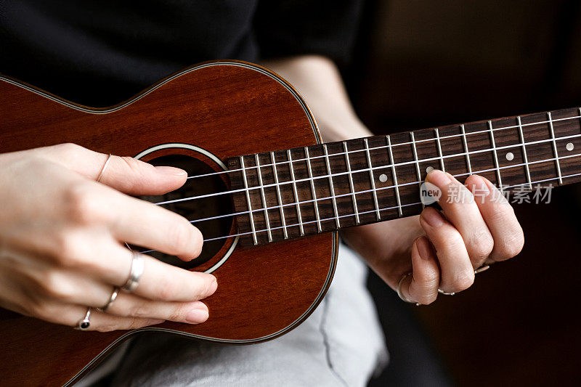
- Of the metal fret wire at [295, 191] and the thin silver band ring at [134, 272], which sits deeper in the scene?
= metal fret wire
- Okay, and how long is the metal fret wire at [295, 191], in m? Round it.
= 0.05
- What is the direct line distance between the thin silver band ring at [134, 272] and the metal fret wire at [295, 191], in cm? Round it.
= 10
